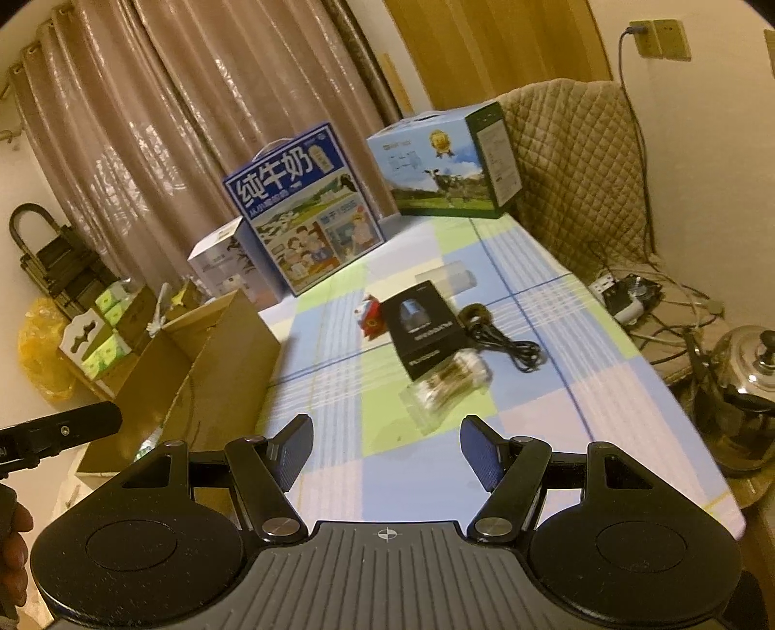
**Question:** The black box at (426, 331) stays put; to reach it, must the cardboard box at (450, 163) move farther from the camera or closer to it?
1. farther
2. closer
**Answer:** 2. closer

**Question:** To reach the cardboard box at (450, 163) in this image, which way should the black box at (426, 331) go vertically?
1. up
2. down
**Answer:** 1. up

**Question:** is a 0.03 metres opening between the fingers too small for the black box at (426, 331)?
1. Yes
2. No
**Answer:** 1. Yes

